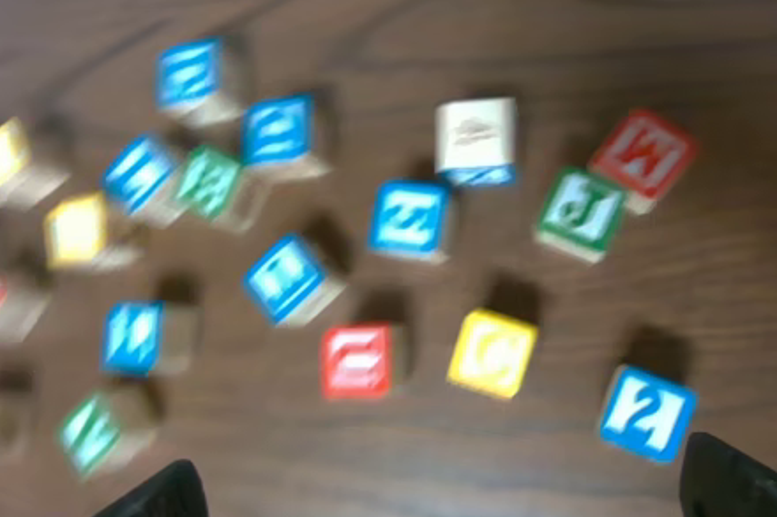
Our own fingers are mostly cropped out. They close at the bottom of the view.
Question: Let me know the depth of the yellow block at [75, 221]. Measure in inches. Leave out the unit.
Answer: 11.8

Question: What move in the plane at right angles to the fingers makes the tool tip face the green block at [212, 172] head-on in inches?
Answer: left by 4.2 / up by 0.3

Question: Horizontal alignment with the yellow block at [75, 221] requires moving which way, left or right?
Answer: left

